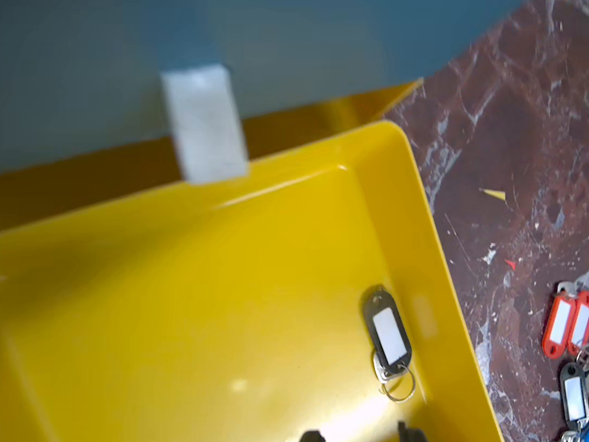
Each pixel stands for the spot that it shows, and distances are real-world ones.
The distance of the spot at pixel (460,272) from the spot at pixel (93,70) is about 22.1 centimeters.
Depth comparison of the spot at pixel (555,432) and the spot at pixel (269,434): the farther is the spot at pixel (555,432).
The spot at pixel (526,119) lies at roughly 25.6 centimeters from the camera.
From the camera's viewpoint, the farther of the spot at pixel (574,132) and the spot at pixel (93,70) is the spot at pixel (574,132).
Along the camera's viewing axis, the spot at pixel (413,108) is 23.3 centimeters out.
The vector from the spot at pixel (269,434) to the spot at pixel (413,108) has a length of 20.1 centimeters.
The Euclidean distance from the spot at pixel (555,432) to the spot at pixel (526,119) measures 22.6 centimeters.
From the lens, the spot at pixel (460,272) is about 23.0 centimeters away.
